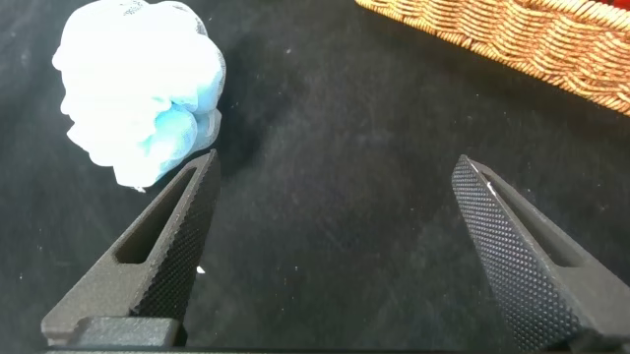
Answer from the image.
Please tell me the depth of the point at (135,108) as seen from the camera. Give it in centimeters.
22.4 centimeters

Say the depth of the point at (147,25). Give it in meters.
0.229 meters

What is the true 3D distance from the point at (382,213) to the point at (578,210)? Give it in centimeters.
12.0 centimeters

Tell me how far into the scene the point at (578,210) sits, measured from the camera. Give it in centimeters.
19.6 centimeters

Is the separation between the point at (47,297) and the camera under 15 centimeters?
No

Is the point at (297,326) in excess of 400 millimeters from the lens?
No

